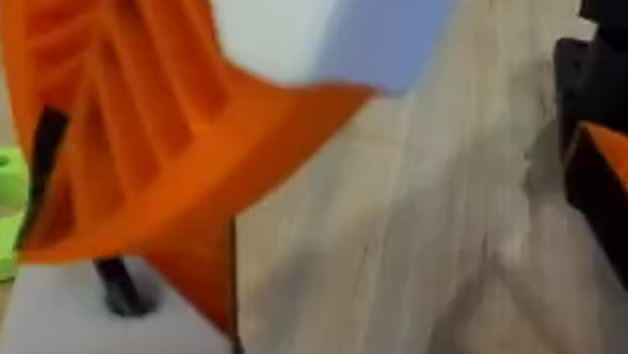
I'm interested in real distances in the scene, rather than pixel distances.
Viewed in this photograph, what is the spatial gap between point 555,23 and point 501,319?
34.1 cm

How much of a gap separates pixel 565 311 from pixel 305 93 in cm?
32.2

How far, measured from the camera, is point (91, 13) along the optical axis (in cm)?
13.8

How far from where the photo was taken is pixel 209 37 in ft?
0.360

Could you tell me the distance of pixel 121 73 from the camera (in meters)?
0.125

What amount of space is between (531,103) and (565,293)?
17.6cm

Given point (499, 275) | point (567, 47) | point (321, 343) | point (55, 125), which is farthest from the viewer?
point (567, 47)

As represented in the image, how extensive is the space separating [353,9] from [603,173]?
4.80 inches

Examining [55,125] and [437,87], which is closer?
[55,125]

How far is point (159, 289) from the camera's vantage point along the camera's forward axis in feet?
0.401

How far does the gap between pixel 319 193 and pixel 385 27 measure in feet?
1.087

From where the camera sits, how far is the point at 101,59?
0.124 meters

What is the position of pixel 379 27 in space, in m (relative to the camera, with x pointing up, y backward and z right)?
(0.021, -0.100, 0.009)

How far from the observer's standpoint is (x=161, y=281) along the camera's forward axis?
0.406 feet

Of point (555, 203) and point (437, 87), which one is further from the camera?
point (437, 87)

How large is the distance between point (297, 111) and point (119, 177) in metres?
0.040

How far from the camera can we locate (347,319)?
365 millimetres

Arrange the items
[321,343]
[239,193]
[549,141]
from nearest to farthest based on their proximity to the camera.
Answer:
[239,193], [321,343], [549,141]

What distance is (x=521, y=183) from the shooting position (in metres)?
0.462

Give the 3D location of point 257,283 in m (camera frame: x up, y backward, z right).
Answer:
(-0.053, -0.374, -0.029)

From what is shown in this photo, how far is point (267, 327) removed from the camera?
1.162 feet

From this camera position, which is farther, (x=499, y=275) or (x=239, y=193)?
(x=499, y=275)

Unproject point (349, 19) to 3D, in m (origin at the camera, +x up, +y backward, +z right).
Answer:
(0.020, -0.094, 0.004)
